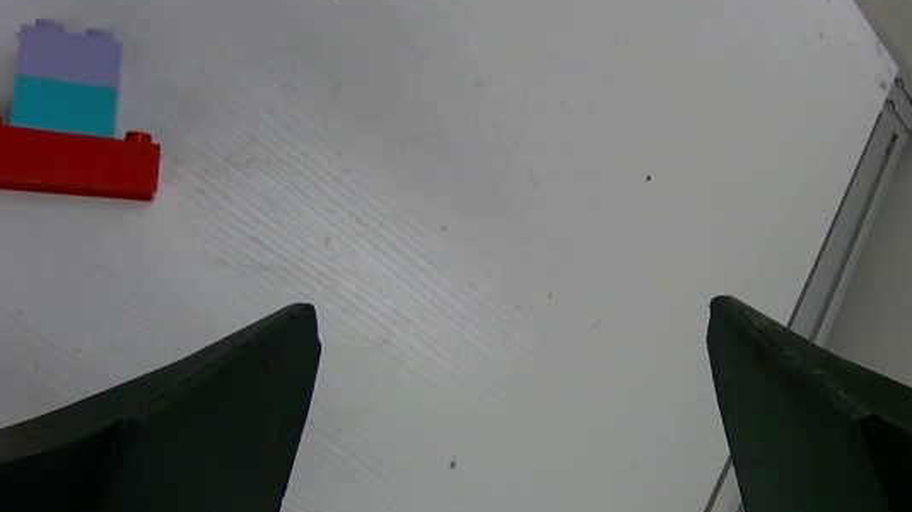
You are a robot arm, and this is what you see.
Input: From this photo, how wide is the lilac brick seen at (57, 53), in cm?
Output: 1.8 cm
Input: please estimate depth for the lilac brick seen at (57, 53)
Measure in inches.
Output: 9.7 in
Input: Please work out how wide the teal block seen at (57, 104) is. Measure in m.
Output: 0.018 m
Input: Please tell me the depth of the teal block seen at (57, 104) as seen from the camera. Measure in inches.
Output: 9.6 in
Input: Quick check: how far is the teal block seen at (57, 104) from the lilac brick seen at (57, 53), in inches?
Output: 0.8 in
